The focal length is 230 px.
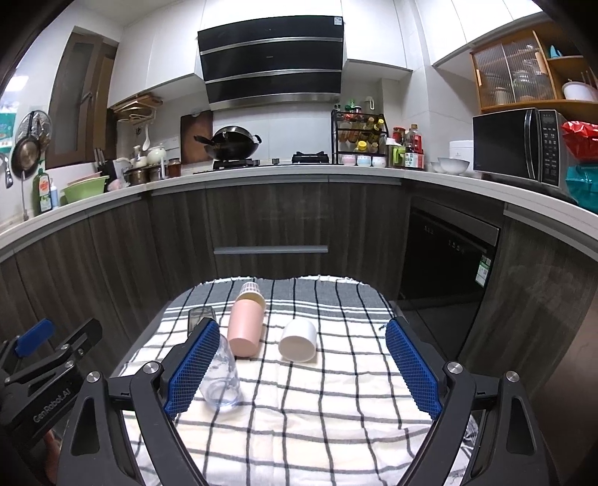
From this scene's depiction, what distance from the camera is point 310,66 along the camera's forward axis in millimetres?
1056

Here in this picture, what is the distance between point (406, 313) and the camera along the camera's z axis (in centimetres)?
108.8

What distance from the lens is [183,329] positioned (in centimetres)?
47.4

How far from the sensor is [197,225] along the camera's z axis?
1.094 meters

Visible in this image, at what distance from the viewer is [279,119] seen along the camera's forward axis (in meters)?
1.382

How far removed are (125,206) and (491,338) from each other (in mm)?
1515

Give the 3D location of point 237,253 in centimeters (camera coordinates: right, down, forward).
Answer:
(-33.1, -2.0, 115.0)

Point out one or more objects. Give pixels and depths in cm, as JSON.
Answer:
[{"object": "short white cup", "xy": [298, 339], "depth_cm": 38.2}]

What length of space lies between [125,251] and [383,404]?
3.837ft

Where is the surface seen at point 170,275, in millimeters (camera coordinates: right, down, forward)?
(-780, 105, 1207)

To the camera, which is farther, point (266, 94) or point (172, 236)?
point (266, 94)

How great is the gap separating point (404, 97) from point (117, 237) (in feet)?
5.982

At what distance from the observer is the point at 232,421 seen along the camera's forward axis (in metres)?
0.271

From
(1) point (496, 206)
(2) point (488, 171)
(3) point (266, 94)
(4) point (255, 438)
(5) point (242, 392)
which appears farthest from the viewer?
(3) point (266, 94)

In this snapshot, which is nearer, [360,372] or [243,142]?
[360,372]

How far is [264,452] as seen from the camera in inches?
8.93

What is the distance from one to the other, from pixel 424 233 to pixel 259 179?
2.550 feet

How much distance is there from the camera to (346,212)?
1069mm
